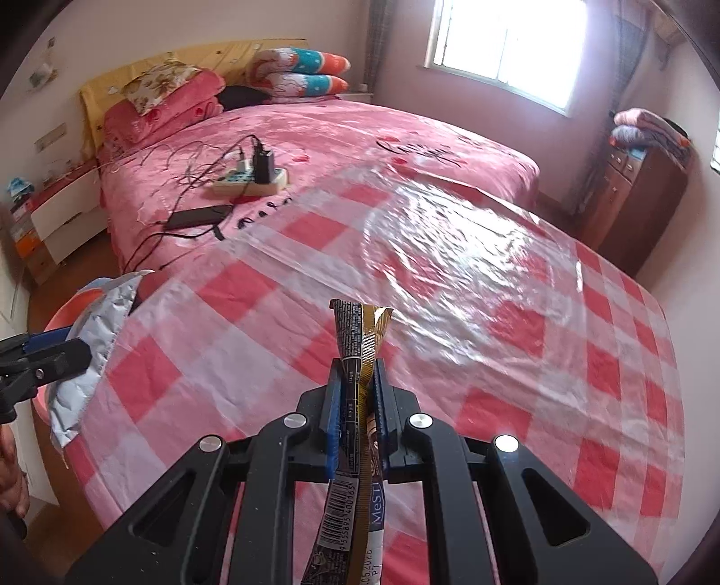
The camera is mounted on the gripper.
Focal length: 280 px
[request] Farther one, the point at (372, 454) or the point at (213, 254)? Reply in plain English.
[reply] the point at (213, 254)
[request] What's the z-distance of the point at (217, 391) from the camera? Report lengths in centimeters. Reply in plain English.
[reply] Around 15.7 centimeters.
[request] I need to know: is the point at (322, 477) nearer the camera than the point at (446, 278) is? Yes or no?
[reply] yes
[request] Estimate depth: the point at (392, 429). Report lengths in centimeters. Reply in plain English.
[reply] Somewhere near 7.6 centimeters.
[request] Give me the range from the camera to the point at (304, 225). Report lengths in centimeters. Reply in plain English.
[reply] I'd estimate 29.2 centimeters.
